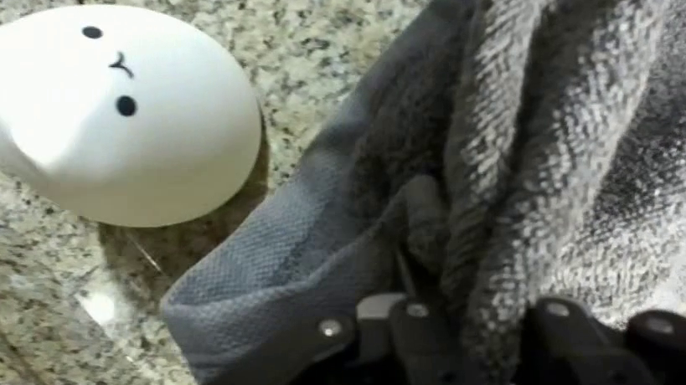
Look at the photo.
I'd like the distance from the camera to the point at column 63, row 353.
0.366 m
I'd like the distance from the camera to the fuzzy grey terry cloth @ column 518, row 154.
0.140 m
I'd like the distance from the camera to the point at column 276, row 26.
0.385 m
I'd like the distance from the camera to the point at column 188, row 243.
0.401 m
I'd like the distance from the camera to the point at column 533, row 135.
0.138 m
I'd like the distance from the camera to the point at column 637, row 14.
0.134 m
